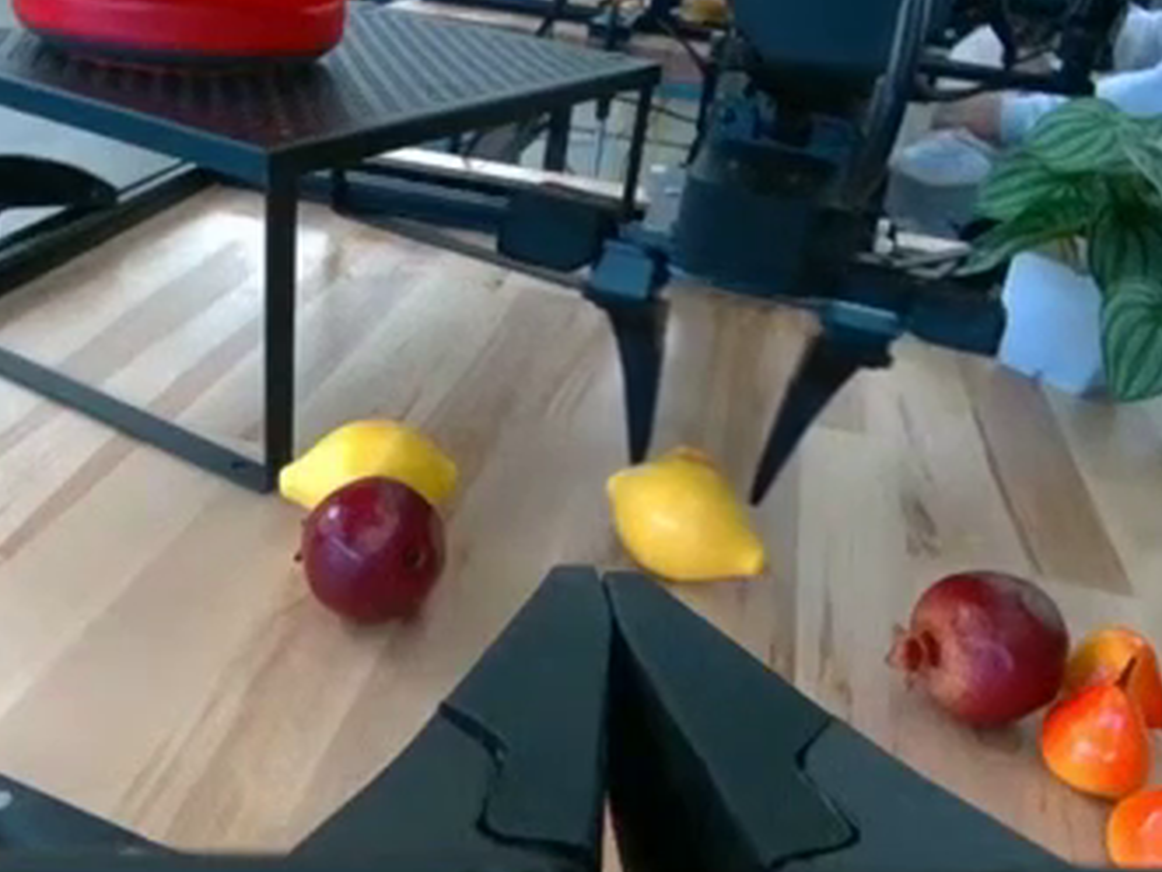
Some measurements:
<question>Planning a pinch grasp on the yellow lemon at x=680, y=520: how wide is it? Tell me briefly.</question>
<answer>That'd be about 4.2 cm.</answer>
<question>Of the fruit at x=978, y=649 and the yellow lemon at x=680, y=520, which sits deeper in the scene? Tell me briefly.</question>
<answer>I think the yellow lemon.</answer>
